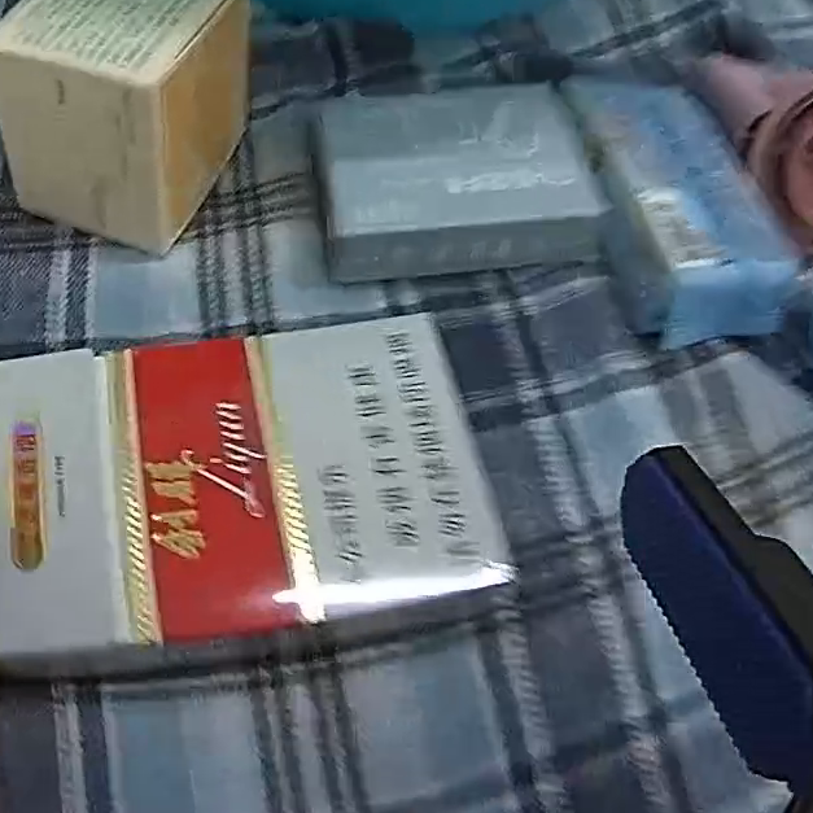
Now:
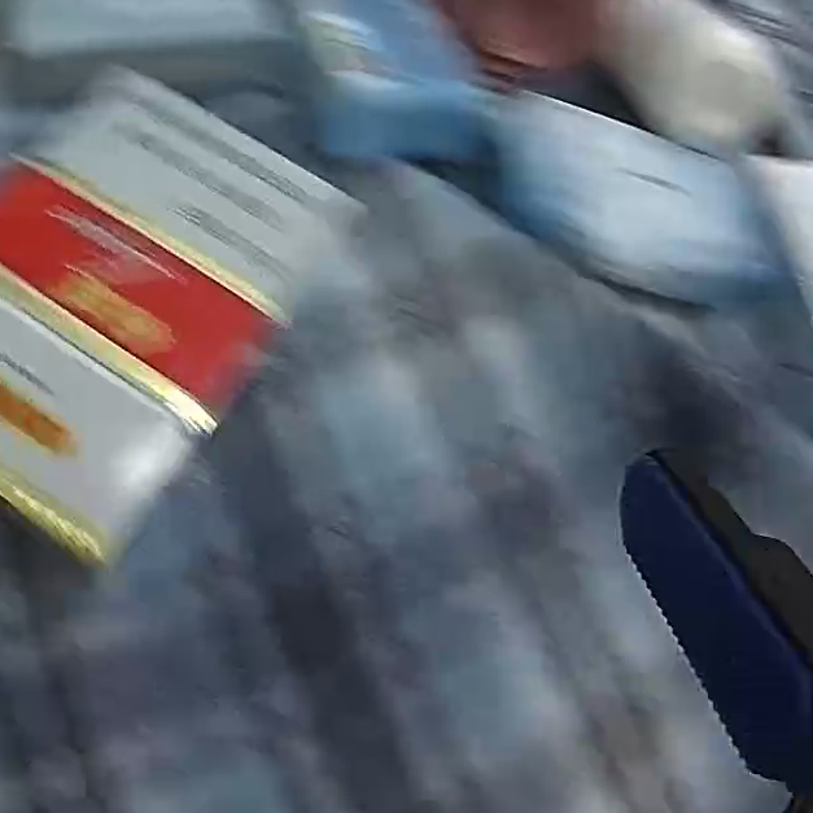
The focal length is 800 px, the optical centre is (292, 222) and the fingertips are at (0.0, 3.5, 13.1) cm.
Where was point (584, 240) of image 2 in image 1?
out of view
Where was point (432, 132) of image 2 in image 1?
[751, 313]
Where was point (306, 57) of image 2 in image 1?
[630, 236]
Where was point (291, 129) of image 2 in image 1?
[614, 310]
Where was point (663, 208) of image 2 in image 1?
out of view
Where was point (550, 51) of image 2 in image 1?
out of view
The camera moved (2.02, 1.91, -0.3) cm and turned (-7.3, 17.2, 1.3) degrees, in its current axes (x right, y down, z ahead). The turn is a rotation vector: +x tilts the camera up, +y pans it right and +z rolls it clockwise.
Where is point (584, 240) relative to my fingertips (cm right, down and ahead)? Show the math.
Match in image 1: out of view, so can't triangulate
Estimated depth ≈ 18.7 cm
Right of the camera ≈ 7.2 cm
Down from the camera ≈ 0.4 cm
From the fingertips = (right, down, depth) - fingertips = (7.2, 0.4, 18.7) - (0.0, 3.5, 13.1) = (7.2, -3.1, 5.6) cm
If I closed now, would that point be between the fingertips? no
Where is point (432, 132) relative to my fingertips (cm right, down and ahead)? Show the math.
Match in image 1: (751, 313)
Lens distortion: too large to triangulate
Estimated depth ≈ 19.8 cm
Right of the camera = (x - centre x) · depth / focal length = (432 - 292) · 19.8 / 800 = 3.5 cm
Down from the camera = (y - centre y) · depth / focal length = (132 - 222) · 19.8 / 800 = -2.2 cm
From the fingertips = (right, down, depth) - fingertips = (3.5, -2.2, 19.8) - (0.0, 3.5, 13.1) = (3.5, -5.7, 6.7) cm
If I closed now, would that point be between the fingertips? no
